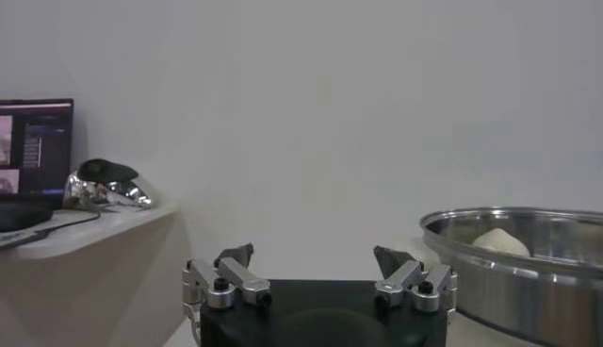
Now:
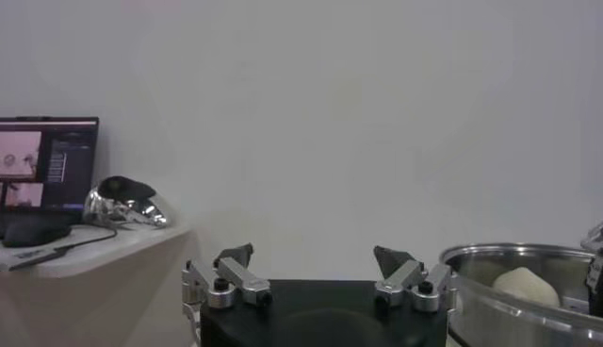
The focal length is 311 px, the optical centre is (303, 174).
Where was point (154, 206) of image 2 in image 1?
[138, 188]
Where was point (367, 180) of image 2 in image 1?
[351, 153]
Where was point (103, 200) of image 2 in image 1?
[83, 184]
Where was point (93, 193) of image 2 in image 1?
[73, 177]
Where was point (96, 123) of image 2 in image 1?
[71, 104]
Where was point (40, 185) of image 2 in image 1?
[16, 171]
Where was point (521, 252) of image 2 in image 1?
[496, 215]
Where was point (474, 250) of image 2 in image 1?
[453, 215]
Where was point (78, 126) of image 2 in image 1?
[52, 109]
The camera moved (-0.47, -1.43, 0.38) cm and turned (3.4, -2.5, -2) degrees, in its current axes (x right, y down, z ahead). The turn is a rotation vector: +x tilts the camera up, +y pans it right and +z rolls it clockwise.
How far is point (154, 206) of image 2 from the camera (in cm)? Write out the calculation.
In image 1: (138, 188)
Lens distortion: small
Without the rotation = (138, 188) rotated by (-3.4, 2.5, 2) degrees = (154, 201)
Parallax in y = 201 − 206 = -5 px, too small to triangulate
Depth ≈ 70.4 cm
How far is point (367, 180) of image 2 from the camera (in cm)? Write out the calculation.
In image 1: (351, 153)
Lens distortion: small
Without the rotation = (351, 153) rotated by (-3.4, 2.5, 2) degrees = (365, 173)
Parallax in y = 173 − 180 = -7 px, too small to triangulate
Depth ≈ 69.4 cm
